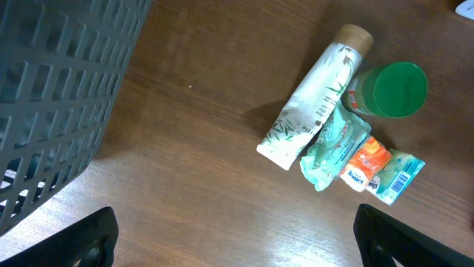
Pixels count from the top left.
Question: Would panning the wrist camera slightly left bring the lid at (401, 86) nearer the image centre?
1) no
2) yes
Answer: 1) no

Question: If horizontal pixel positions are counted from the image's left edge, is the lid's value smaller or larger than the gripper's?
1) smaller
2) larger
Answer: 2) larger

